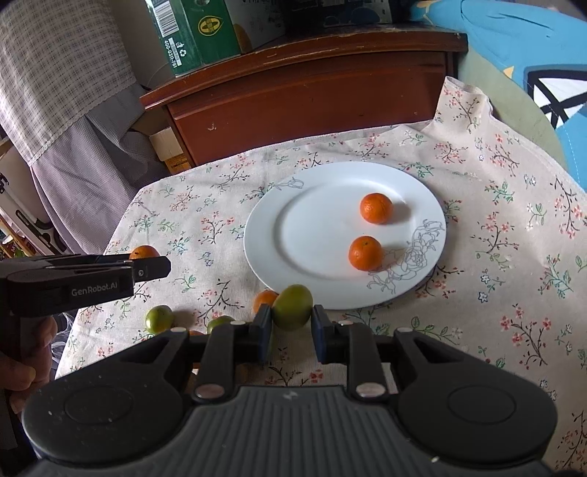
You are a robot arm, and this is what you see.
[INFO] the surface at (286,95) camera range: 14 inches
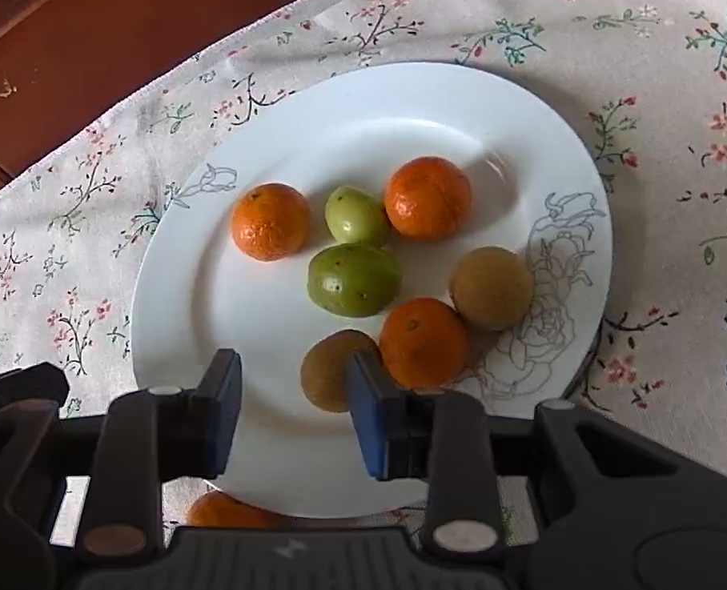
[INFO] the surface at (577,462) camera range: 3 inches
